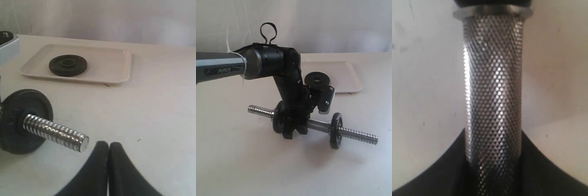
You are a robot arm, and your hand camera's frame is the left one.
Right now, the black plate at (68, 65) is 43cm from the gripper tips.
Right now, the tray at (120, 67) is 45cm from the gripper tips.
